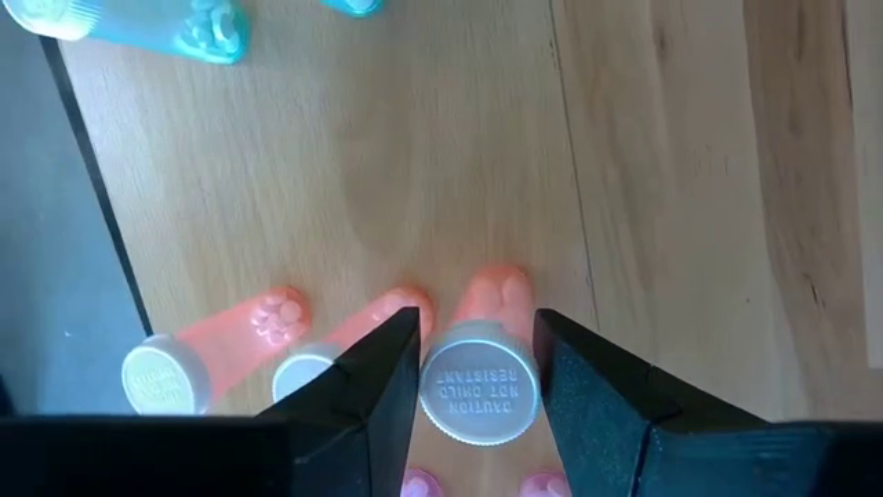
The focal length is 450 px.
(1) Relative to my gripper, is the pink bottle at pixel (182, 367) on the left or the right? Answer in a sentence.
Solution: Aligning the TCP with the pink bottle at pixel (182, 367) requires a shift to the left.
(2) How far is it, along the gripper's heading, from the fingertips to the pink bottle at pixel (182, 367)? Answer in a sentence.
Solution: To be level with the pink bottle at pixel (182, 367), the gripper must still advance 1.2 cm.
